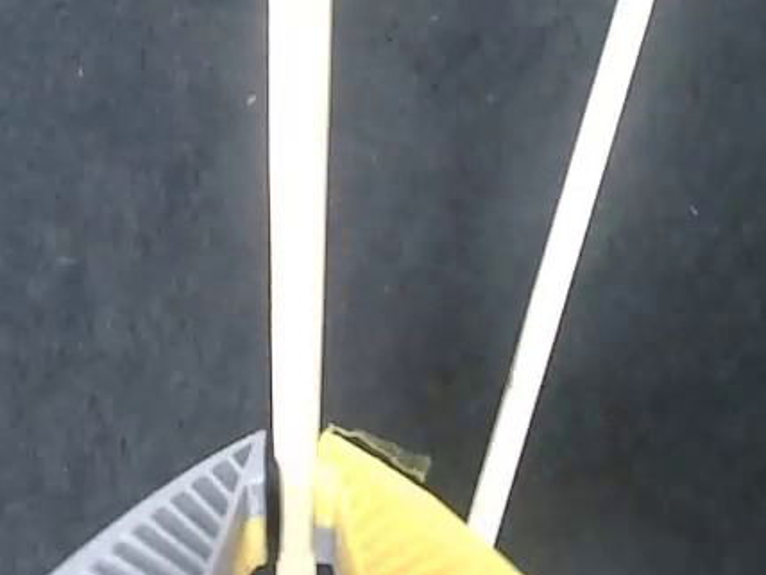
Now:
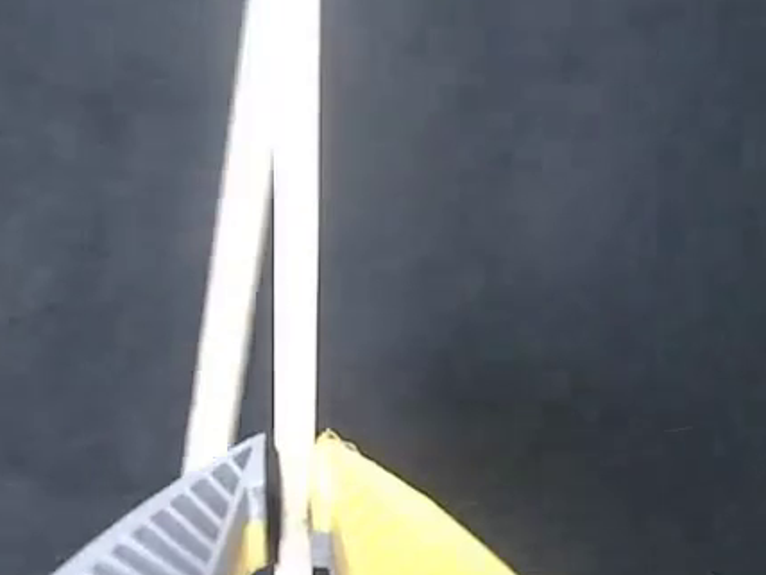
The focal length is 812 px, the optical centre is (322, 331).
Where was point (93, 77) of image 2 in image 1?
[438, 15]
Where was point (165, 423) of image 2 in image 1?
[478, 398]
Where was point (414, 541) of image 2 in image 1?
on the gripper
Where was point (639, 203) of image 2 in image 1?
out of view
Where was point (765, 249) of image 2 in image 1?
out of view
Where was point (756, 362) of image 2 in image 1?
out of view
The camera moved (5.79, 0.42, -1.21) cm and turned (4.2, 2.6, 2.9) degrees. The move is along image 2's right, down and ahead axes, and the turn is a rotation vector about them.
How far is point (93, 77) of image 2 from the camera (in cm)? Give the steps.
Match in image 1: (438, 15)
Lens distortion: small
Corrected for the turn = (438, 15) rotated by (-4.2, -2.6, -2.9) degrees = (384, 79)
Disparity in x = 384 - 93 = 291 px
Pixels from centre = 384 - 322 = 62 px
Depth = (focal length * move right - pixels from centre * move ahead) / disparity = (812 * 5.79 - 62 * (-1.21)) / 291 = (4701.48 - (-75.02)) / 291 = 4776.5 / 291 = 16.4 cm
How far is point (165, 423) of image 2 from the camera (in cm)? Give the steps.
Match in image 1: (478, 398)
Lens distortion: small
Corrected for the turn = (478, 398) rotated by (-4.2, -2.6, -2.9) degrees = (446, 451)
Disparity in x = 446 - 165 = 281 px
Pixels from centre = 446 - 322 = 124 px
Depth = (focal length * move right - pixels from centre * move ahead) / disparity = (812 * 5.79 - 124 * (-1.21)) / 281 = (4701.48 - (-150.04)) / 281 = 4851.52 / 281 = 17.3 cm
